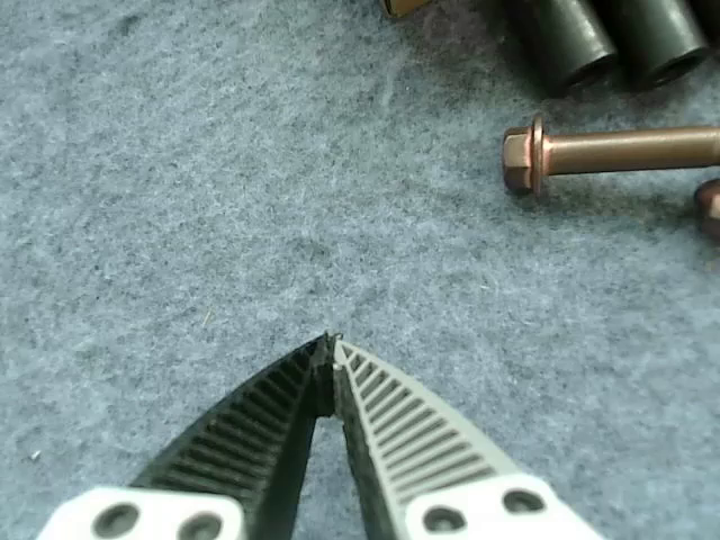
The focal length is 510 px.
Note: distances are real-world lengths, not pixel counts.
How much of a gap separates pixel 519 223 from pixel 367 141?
0.048 m

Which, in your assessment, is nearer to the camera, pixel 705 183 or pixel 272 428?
pixel 272 428

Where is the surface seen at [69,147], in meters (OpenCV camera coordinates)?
(-0.093, -0.039, 0.164)

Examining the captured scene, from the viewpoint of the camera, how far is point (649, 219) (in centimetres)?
13.0

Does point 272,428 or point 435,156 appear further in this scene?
point 435,156

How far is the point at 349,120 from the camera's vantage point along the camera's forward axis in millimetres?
147

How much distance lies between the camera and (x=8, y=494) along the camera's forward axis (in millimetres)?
156

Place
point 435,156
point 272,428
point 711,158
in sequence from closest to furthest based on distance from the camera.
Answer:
point 272,428, point 711,158, point 435,156

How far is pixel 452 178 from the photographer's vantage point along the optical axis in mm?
140

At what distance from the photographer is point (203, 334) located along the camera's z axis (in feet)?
0.488

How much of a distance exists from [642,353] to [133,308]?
0.465 ft

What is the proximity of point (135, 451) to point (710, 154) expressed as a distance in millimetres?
169

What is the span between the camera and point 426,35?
145 mm

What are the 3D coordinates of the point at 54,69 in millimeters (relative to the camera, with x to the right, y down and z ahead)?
(-101, -66, 168)

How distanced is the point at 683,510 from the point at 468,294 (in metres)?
0.073

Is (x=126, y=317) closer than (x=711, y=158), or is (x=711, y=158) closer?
(x=711, y=158)

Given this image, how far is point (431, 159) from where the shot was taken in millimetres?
142

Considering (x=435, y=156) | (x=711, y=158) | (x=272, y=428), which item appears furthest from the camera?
(x=435, y=156)

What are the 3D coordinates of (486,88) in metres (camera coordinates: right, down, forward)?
(0.035, -0.050, 0.141)

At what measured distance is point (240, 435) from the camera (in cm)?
9.2

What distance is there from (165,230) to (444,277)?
0.085 meters

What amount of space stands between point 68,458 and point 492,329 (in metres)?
0.131

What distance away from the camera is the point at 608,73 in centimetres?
13.5
